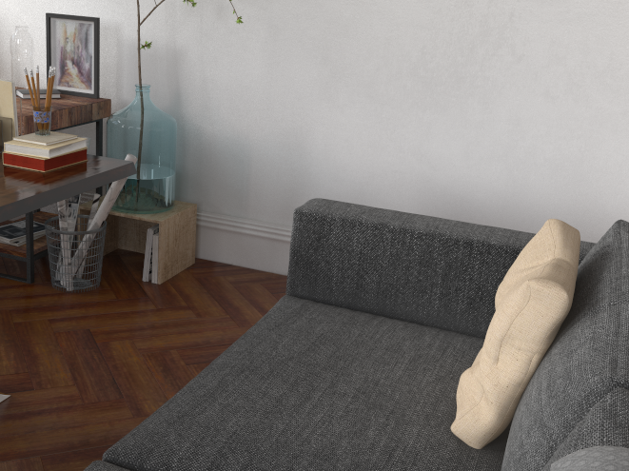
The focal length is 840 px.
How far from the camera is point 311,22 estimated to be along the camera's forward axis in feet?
12.1

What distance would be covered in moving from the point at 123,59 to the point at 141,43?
13cm

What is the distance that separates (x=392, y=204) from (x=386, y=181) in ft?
0.35

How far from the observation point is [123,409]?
8.79 feet

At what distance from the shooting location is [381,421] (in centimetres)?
198

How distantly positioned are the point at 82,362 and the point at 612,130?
2.22m

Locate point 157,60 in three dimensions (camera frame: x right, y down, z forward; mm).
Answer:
(-745, -831, 3971)

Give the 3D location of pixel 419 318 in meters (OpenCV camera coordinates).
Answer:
(0.33, 0.26, 2.67)

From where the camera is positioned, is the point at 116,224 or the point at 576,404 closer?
the point at 576,404

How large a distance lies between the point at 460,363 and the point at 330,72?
70.0 inches

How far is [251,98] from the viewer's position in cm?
386

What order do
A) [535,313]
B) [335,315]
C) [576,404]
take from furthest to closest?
[335,315], [535,313], [576,404]

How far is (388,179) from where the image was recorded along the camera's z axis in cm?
374

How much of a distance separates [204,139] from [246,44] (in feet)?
1.64

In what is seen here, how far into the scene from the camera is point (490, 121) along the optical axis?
3.54m

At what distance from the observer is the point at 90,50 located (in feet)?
12.7

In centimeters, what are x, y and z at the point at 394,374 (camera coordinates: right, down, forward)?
(21, 36, 222)

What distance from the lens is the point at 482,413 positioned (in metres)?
1.89

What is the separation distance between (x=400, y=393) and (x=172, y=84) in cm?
234

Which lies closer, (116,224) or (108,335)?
(108,335)

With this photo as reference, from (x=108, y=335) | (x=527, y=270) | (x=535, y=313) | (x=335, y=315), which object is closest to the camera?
(x=535, y=313)

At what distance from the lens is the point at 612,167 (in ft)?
11.2

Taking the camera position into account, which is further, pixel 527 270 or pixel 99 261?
pixel 99 261
